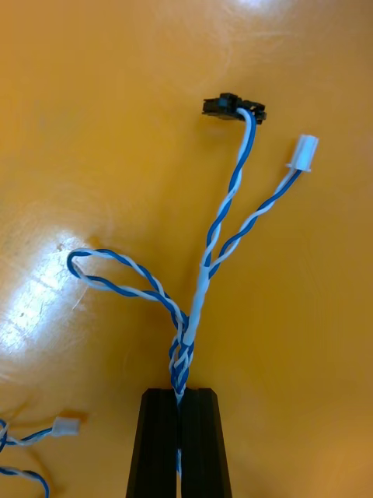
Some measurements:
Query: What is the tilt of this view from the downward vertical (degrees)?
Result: 16
